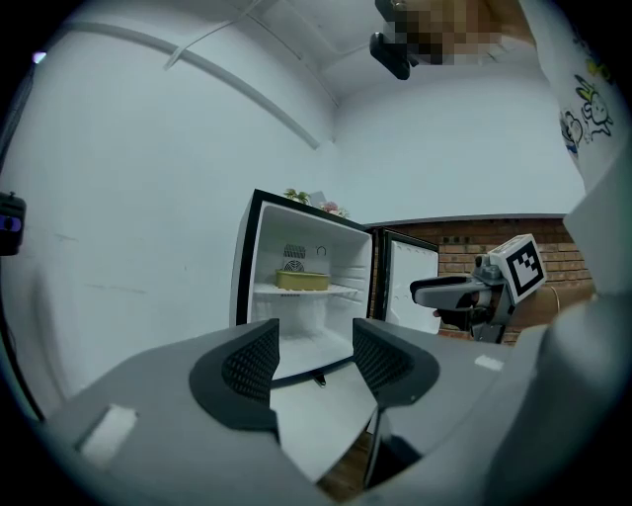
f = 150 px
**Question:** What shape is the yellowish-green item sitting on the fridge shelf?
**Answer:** Roughly rectangular

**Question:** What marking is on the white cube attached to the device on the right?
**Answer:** It has a black and white square marker pattern, like a blocky code.

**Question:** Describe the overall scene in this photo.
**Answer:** A small fridge stands open in a room with plain white walls, with a single yellowish-green item on its shelf and flowers on top. Two dark gripper jaws reach in from the bottom of the view, and another gripper device is on the right. A person's arm in a white sleeve with cartoon prints shows at the upper right.

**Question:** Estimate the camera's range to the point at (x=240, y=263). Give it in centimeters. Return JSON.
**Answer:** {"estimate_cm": 27.8}

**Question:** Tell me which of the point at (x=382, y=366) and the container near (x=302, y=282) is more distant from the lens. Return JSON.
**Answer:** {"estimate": "container near (x=302, y=282)"}

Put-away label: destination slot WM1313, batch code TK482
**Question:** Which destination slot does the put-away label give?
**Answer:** The label gives destination slot WM1313.

